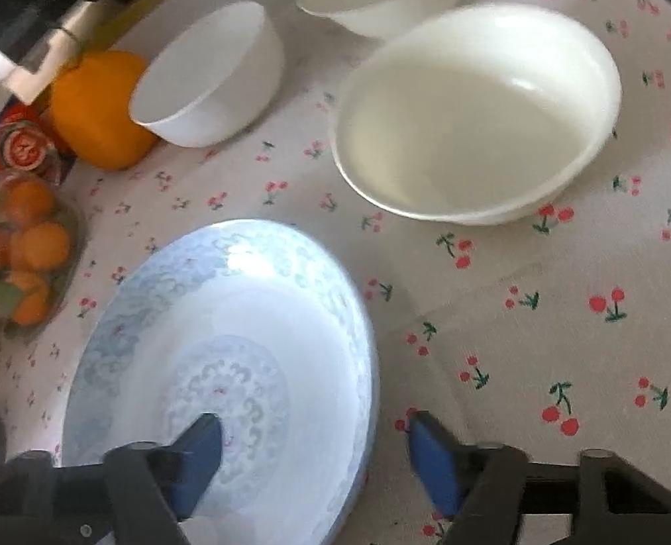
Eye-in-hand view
The point at (124,84) lies at roughly 31.7 centimetres from the camera.
Seen from the camera, the round blue-patterned porcelain plate @ (242,338) lies at a depth of 22.1 centimetres.
Behind the cherry-print clothed table @ (646,311), at a greater camera distance, sits the point at (656,102), by 2.8 centimetres.
A straight line from the point at (28,416) to the round blue-patterned porcelain plate @ (242,338) would be 20.4 centimetres long.
The camera sees the point at (258,153) at a depth of 28.9 centimetres.
